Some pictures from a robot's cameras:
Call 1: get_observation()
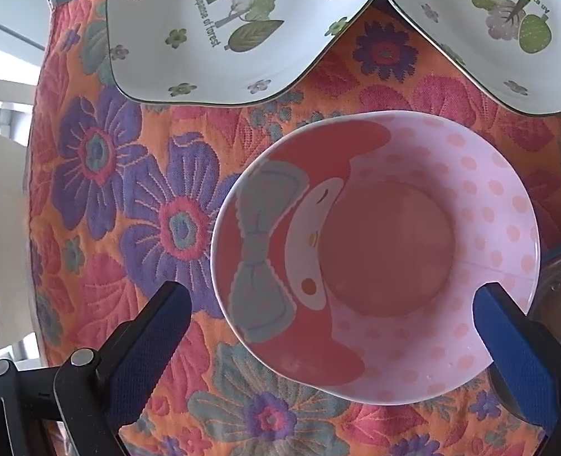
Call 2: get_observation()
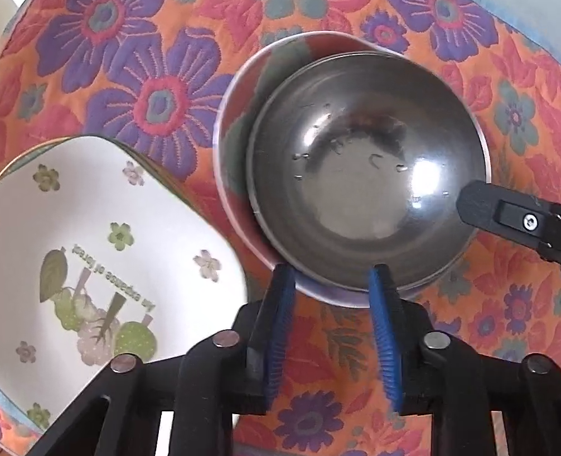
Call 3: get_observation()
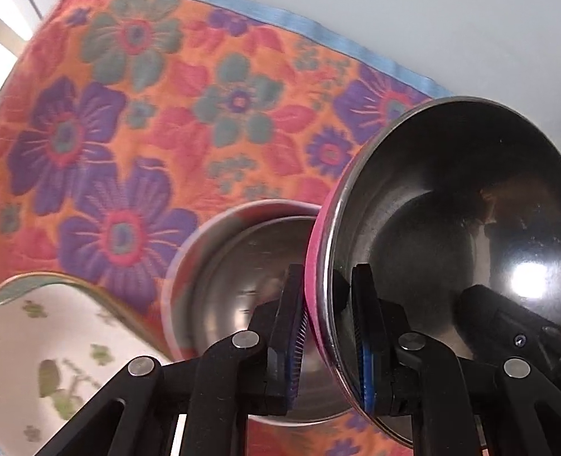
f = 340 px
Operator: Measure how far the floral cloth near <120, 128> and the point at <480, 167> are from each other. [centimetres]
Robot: 25
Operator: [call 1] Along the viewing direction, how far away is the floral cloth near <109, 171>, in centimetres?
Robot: 24
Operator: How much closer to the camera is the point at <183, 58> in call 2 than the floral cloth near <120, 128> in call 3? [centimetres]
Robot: 3
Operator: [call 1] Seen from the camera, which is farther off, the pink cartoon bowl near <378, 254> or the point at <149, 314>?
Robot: pink cartoon bowl near <378, 254>
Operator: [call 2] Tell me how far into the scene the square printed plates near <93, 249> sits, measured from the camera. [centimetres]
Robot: 18
